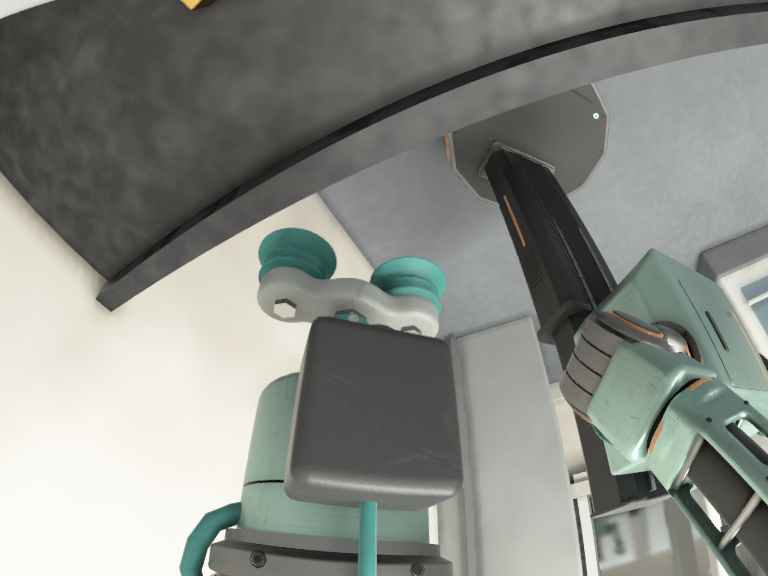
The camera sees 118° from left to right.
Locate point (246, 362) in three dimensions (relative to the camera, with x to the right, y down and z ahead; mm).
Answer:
(-336, 182, 856)

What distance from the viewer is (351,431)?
0.06 m

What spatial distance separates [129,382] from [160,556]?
32.4 cm

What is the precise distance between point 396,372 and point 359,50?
1.131ft

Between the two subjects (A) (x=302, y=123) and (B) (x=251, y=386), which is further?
(B) (x=251, y=386)

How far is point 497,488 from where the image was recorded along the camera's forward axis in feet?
5.00

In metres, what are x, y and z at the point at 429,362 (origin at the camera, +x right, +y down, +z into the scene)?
(0.009, 0.015, 0.076)

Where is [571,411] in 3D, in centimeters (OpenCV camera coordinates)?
(144.1, 94.9, 250.6)

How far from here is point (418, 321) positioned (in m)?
0.14

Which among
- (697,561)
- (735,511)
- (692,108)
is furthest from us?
(697,561)

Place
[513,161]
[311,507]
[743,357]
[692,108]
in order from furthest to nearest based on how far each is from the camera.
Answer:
[692,108]
[513,161]
[743,357]
[311,507]

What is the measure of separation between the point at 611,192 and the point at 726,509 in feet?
5.34

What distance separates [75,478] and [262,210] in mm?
515

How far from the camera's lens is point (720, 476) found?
0.16 m

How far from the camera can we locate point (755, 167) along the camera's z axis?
1.20m

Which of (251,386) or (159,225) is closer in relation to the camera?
(159,225)

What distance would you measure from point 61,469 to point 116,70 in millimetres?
564

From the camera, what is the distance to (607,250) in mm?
1688

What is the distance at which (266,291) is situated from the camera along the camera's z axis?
0.13m

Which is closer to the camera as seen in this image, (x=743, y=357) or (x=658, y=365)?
(x=658, y=365)

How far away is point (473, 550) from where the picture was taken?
52.19 inches

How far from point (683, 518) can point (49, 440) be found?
298.1 cm

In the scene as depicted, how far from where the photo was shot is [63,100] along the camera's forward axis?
30.9 centimetres
